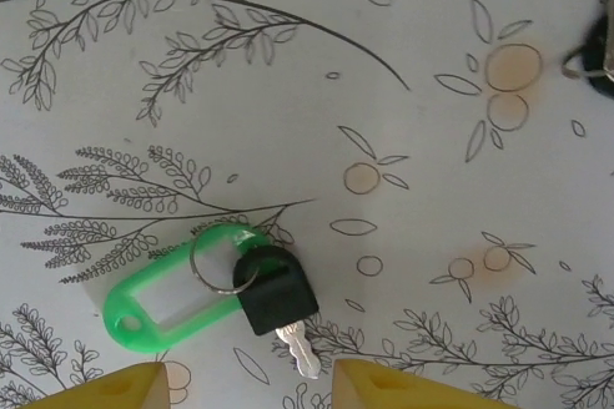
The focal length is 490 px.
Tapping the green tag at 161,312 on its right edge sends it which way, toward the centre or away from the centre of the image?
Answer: Away from the centre
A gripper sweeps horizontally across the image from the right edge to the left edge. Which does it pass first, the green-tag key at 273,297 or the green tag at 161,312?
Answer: The green-tag key
